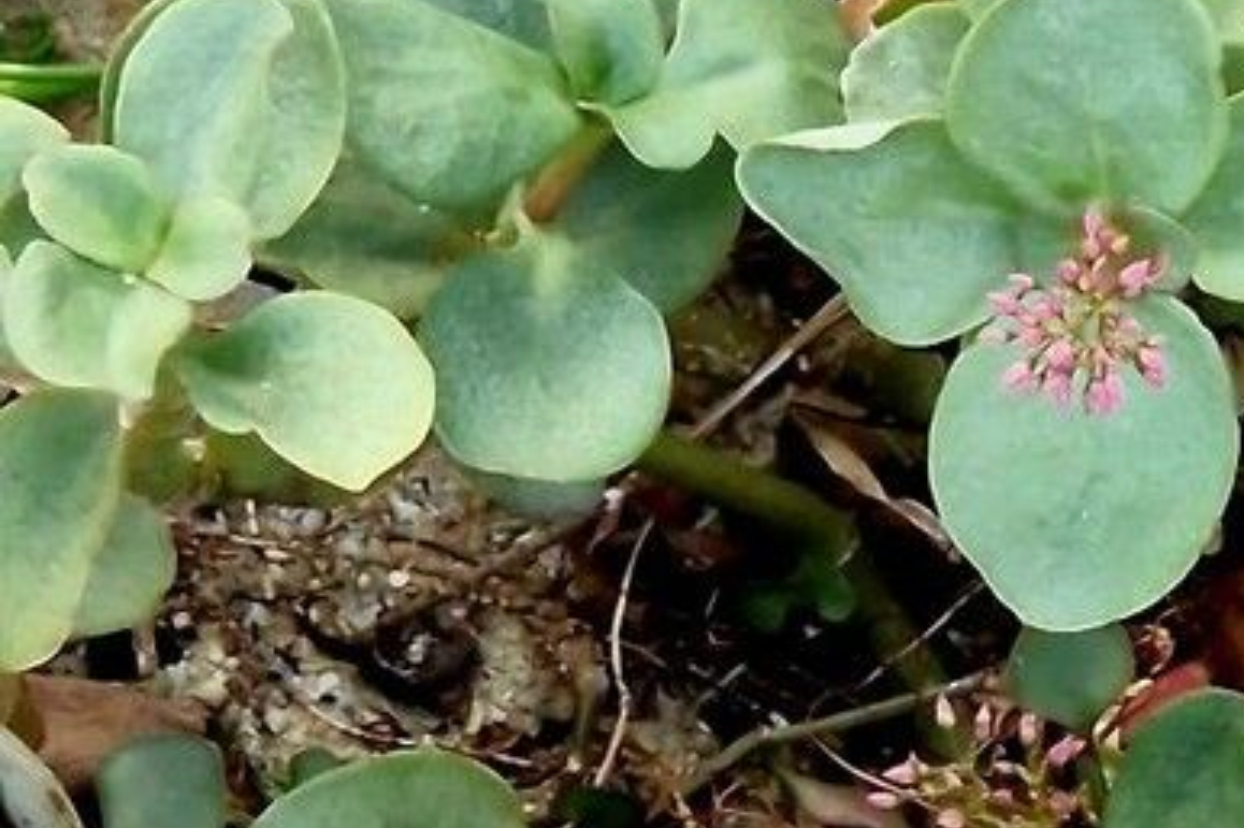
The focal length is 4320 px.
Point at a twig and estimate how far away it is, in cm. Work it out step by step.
Pixel: (823, 729)
Opposite edges: (678, 787), (984, 678)
Size in pixels = sqrt((984 - 678)^2 + (787 - 678)^2) = 325 px
True size: about 3.4 cm
Depth = focal length * true size / size in pixels = 4320 * 3.4 / 325 = 45.2 cm
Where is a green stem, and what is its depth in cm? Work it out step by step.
Pixel: (810, 539)
Opposite edges: (668, 430), (958, 742)
Size in pixels = sqrt((958 - 668)^2 + (742 - 430)^2) = 426 px
True size: about 4.4 cm
Depth = focal length * true size / size in pixels = 4320 * 4.4 / 426 = 44.6 cm
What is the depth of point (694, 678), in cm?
45.7
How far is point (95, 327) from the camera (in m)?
0.352
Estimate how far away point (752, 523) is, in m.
0.449
